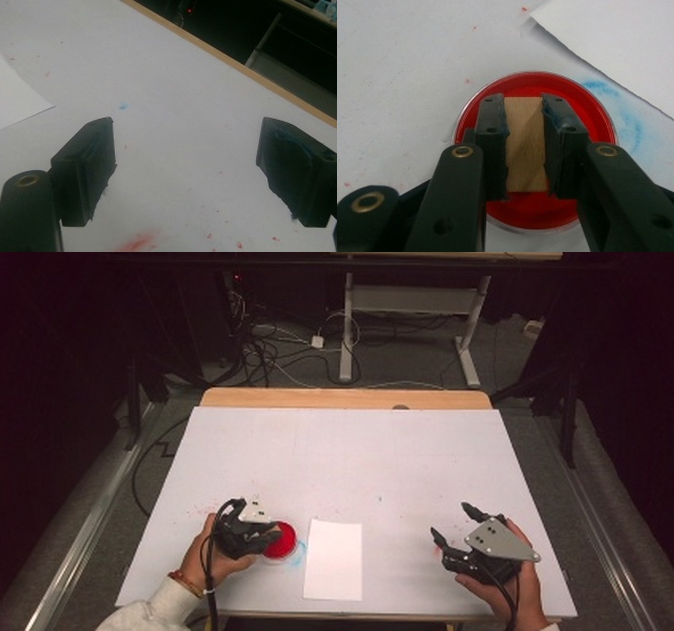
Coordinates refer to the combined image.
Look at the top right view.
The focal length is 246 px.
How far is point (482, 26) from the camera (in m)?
0.15
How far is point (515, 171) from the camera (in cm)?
9.8
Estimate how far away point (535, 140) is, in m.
0.10
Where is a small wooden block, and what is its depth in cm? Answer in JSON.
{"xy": [525, 144], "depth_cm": 9.8}
